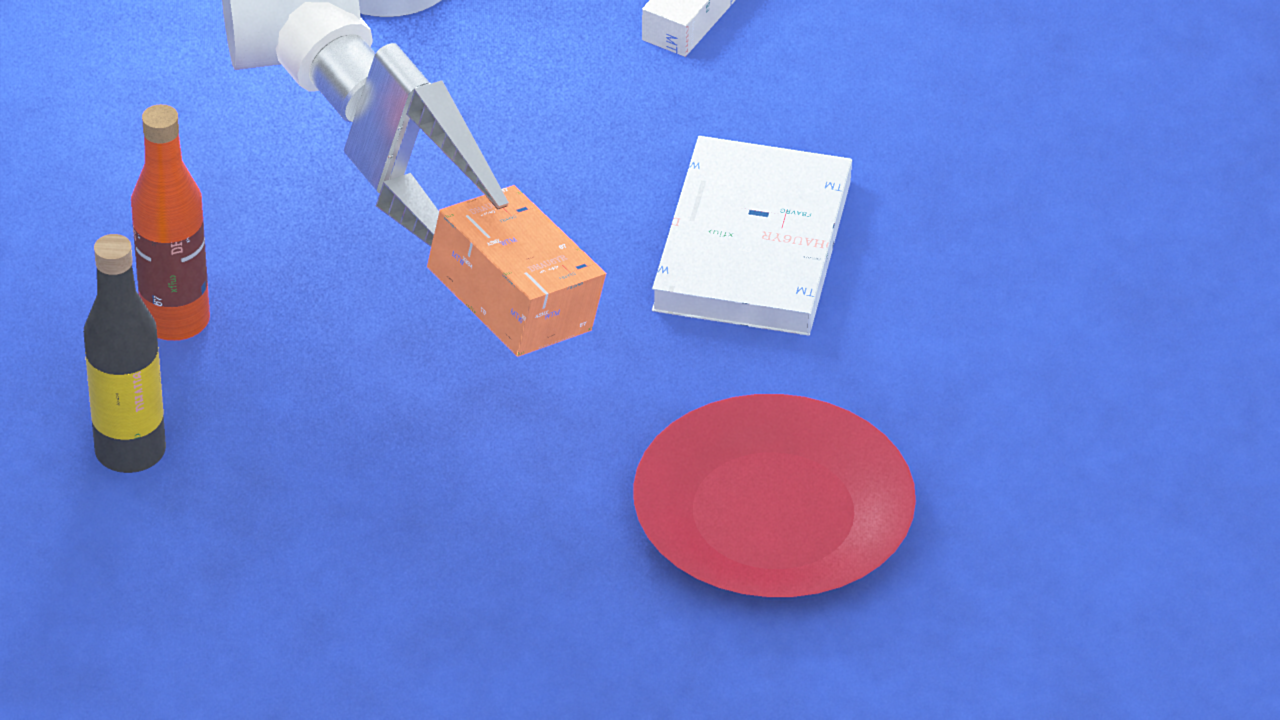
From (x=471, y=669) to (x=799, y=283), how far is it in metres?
0.507

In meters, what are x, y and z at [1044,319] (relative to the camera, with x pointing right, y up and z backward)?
(0.351, 0.035, -4.070)

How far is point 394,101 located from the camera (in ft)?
12.867

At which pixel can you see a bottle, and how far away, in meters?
(169,232), 3.946 meters

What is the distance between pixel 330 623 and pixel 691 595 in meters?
0.295

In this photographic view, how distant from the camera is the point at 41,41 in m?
4.314

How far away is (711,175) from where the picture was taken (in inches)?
163.62

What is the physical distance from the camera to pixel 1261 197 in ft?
13.734

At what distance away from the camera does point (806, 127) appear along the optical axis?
167.10 inches

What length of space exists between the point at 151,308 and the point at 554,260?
38.9 cm

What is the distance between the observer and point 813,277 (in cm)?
406.4

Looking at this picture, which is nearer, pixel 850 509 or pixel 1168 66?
pixel 850 509

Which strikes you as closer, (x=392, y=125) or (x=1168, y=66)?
(x=392, y=125)

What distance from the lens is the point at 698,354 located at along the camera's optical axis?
4.032 m

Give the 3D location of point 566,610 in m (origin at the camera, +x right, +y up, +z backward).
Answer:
(-0.060, -0.204, -3.817)

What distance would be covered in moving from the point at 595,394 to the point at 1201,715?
1.979 feet

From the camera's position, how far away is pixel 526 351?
12.610ft
